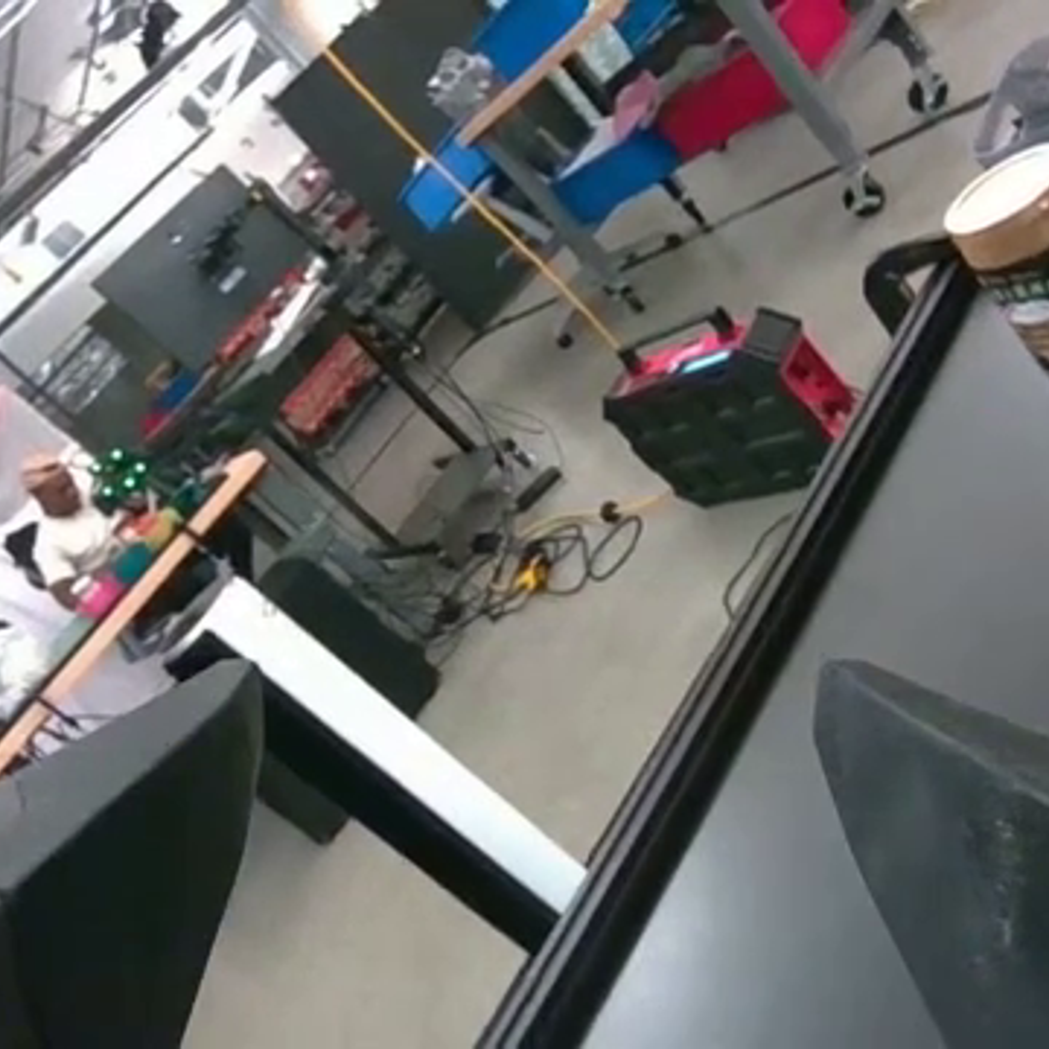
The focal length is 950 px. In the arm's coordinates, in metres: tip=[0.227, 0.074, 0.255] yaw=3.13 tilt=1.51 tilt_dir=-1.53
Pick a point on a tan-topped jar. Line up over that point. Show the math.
Tan-topped jar: pixel (1041, 243)
Where the gripper would land: below the picture
Gap right in the picture ≈ 0.195 m
Gap up in the picture ≈ 0.348 m
Picture right, in the arm's axes = (cos(yaw), sin(yaw)) = (cos(3.13), sin(3.13)) = (-1.000, 0.012)
Picture up, in the arm's axes = (-sin(yaw), cos(yaw)) = (-0.012, -1.000)
Move = gap right × picture right + gap up × picture up = 0.195 × (-1.000, 0.012) + 0.348 × (-0.012, -1.000) = (-0.199, -0.346) m
Goal = tip + move = (0.227, 0.074) + (-0.199, -0.346) = (0.028, -0.272) m
Distance to move = √((-0.199)² + (-0.346)²) = 0.399 m
Lined up before moving (within 0.02 m)? 0.399 ≥ 0.02, so no
